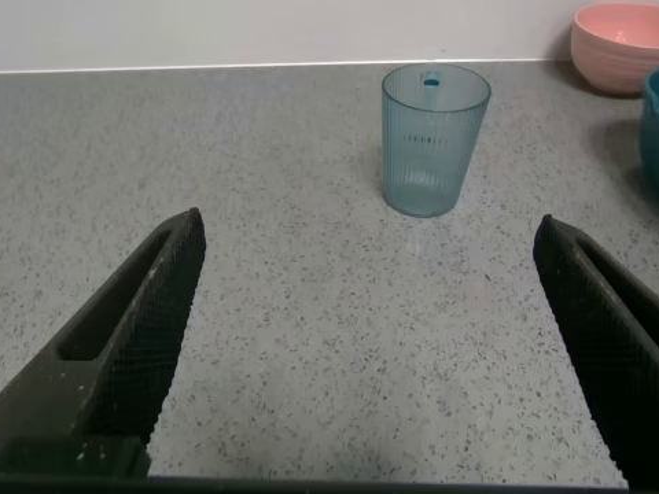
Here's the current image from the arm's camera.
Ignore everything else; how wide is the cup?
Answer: about 2.9in
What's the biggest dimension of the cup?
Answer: about 5.1in
